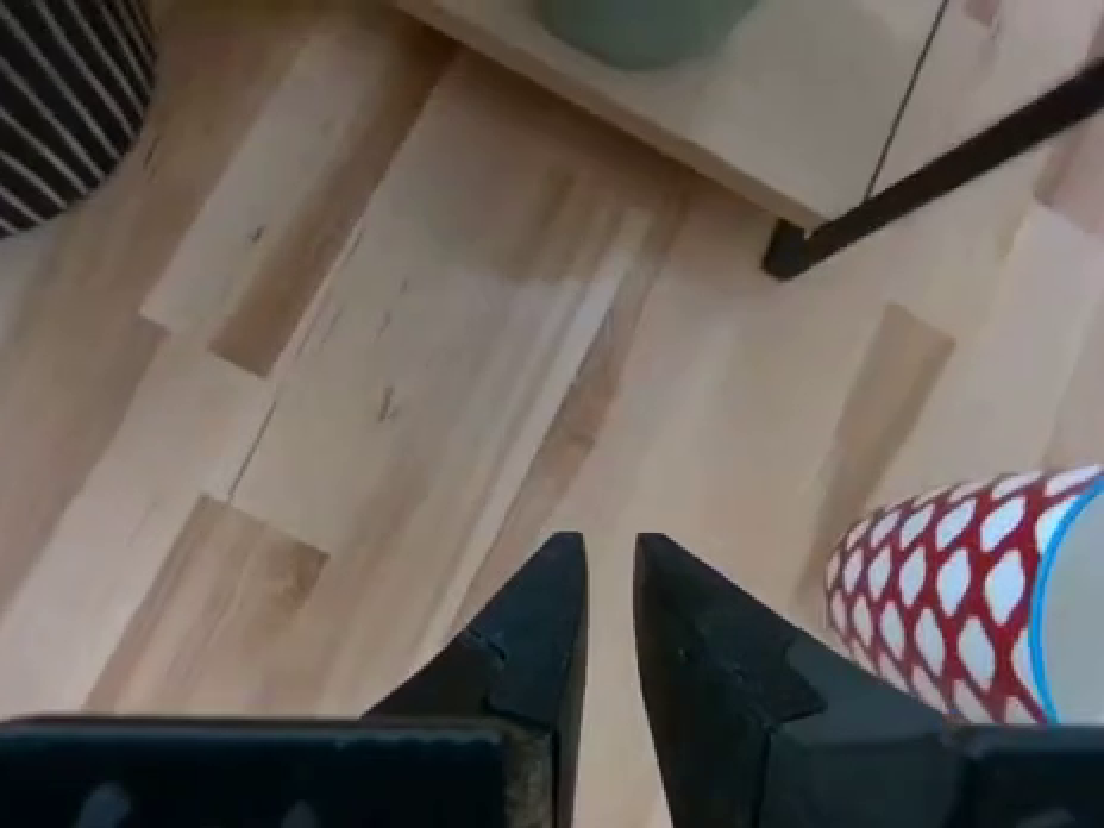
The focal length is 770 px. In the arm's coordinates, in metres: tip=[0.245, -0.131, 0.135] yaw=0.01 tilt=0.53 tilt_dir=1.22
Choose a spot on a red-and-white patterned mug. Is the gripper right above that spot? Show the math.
Red-and-white patterned mug: at (1100, 622)
Going straight down, the gripper lands at: (491, 557)
Offset right in the picture: about 0.172 m
Offset up in the picture: about -0.020 m
Picture right, in the arm's axes = (cos(yaw), sin(yaw)) = (cos(0.01), sin(0.01)) = (1.000, 0.010)
Picture up, in the arm's axes = (-sin(yaw), cos(yaw)) = (-0.010, 1.000)
Move = offset right * picture right + offset up * picture up = 0.172 * (1.000, 0.010) + (-0.020) * (-0.010, 1.000) = (0.172, -0.018) m
Target = tip + move = (0.245, -0.131) + (0.172, -0.018) = (0.417, -0.149) m
Length of the move = sqrt(0.172^2 + (-0.018)^2) = 0.173 m
Lined up (within 0.02 m)? 0.173 >= 0.02, so no
